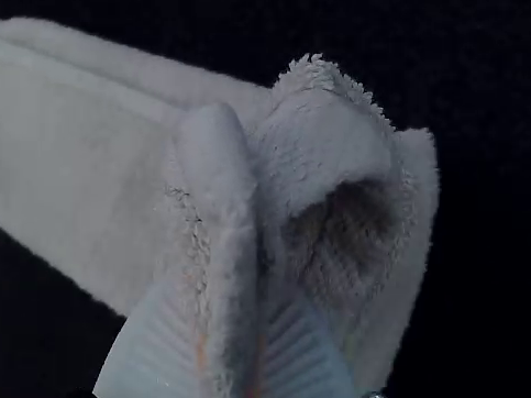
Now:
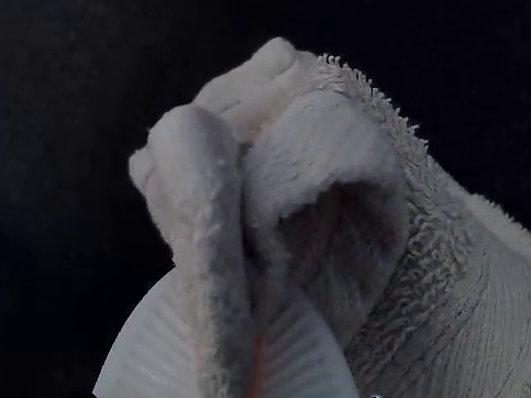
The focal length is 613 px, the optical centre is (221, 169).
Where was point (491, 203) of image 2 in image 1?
[30, 17]
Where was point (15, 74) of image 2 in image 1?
out of view
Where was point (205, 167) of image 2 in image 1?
moved
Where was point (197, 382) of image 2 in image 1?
moved
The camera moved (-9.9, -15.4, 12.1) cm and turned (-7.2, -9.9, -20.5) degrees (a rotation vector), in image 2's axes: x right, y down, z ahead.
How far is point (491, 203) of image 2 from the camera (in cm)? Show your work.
Match in image 1: (30, 17)
Lens distortion: too large to triangulate
Depth by eye ≈ 18.4 cm
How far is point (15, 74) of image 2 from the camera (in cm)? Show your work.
Match in image 1: out of view, so can't triangulate
Depth by eye ≈ 36.2 cm
